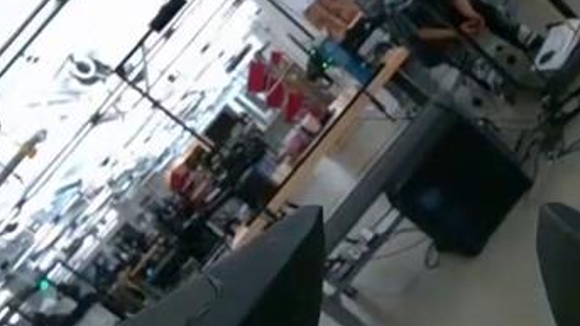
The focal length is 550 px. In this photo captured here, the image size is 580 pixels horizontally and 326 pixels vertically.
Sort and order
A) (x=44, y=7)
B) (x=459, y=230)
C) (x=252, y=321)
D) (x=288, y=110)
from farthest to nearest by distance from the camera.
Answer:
1. (x=44, y=7)
2. (x=288, y=110)
3. (x=459, y=230)
4. (x=252, y=321)

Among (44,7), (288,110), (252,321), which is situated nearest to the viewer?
(252,321)

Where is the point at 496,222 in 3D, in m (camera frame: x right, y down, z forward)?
(0.971, 0.281, 2.479)

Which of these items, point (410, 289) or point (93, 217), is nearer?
point (410, 289)

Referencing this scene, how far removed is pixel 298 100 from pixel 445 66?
0.997 meters

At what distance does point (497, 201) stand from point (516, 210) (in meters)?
0.094

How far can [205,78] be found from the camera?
344.2 cm

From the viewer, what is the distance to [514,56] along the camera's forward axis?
3110mm

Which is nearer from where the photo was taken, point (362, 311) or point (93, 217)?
point (362, 311)

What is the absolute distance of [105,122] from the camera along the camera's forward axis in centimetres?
356.7

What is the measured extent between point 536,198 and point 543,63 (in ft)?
2.931

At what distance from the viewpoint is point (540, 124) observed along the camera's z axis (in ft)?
8.847

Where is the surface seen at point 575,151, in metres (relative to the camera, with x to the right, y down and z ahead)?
(1.294, -0.051, 2.318)

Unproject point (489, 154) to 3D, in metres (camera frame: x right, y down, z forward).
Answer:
(0.923, -0.038, 2.432)

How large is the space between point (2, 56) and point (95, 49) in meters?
0.488

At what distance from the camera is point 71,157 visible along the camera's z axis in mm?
3589

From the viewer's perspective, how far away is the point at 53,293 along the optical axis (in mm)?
3584

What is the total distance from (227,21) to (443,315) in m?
2.111

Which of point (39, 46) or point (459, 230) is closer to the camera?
point (459, 230)

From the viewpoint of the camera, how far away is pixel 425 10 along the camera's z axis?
9.864ft

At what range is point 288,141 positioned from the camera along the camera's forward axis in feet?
9.023

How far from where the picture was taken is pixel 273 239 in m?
0.087

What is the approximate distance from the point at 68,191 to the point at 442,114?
239.4 cm
